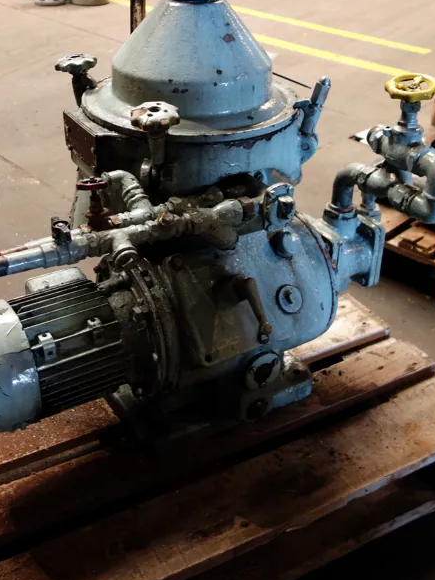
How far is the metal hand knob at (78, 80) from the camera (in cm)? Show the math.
Edges: (79, 54), (79, 106)
Real size ≈ 9.2 cm
Size in pixels = 106 - 54 = 52 px
Focal length ≈ 720 px
Depth = focal length * real size / size in pixels = 720 * 9.2 / 52 = 127.4 cm
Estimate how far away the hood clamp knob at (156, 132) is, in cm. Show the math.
Edges: (155, 101), (155, 166)
Real size ≈ 9.7 cm
Size in pixels = 166 - 101 = 65 px
Depth = focal length * real size / size in pixels = 720 * 9.7 / 65 = 107.4 cm
